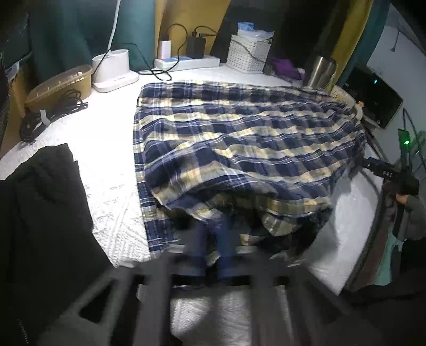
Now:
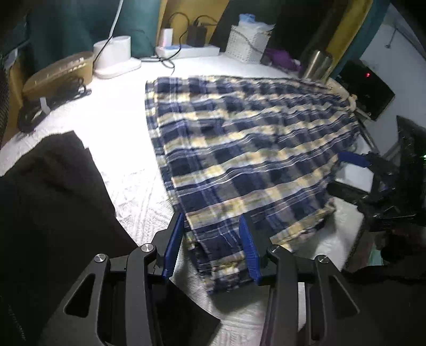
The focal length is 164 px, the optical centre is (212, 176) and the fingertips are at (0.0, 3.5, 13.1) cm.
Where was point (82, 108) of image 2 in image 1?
[78, 121]
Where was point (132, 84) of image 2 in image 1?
[126, 97]
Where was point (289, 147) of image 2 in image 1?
[273, 149]
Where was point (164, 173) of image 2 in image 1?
[141, 189]
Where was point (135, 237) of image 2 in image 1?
[107, 250]
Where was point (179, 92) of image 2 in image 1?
[162, 97]
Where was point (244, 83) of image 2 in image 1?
[235, 89]
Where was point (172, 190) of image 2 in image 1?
[145, 207]
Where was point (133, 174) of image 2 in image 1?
[113, 189]
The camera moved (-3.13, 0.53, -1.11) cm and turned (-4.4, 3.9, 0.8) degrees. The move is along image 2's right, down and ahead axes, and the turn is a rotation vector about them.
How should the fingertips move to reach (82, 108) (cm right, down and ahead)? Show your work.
Same point in image 1: (78, 121)
Lens distortion: too large to triangulate
Depth by eye ≈ 17.3 cm
Right of the camera ≈ -19.4 cm
Down from the camera ≈ -10.3 cm
From the fingertips = (right, down, depth) - fingertips = (-19.4, -10.3, 17.3) - (0.0, 3.5, 13.1) = (-19.4, -13.8, 4.2) cm
Between the fingers? no
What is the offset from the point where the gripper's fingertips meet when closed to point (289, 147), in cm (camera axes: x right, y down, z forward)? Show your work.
Same point in image 1: (273, 149)
Lens distortion: too large to triangulate
Depth by eye ≈ 20.0 cm
Right of the camera ≈ 10.3 cm
Down from the camera ≈ -3.9 cm
From the fingertips = (right, down, depth) - fingertips = (10.3, -3.9, 20.0) - (0.0, 3.5, 13.1) = (10.3, -7.4, 6.9) cm
Between the fingers? no
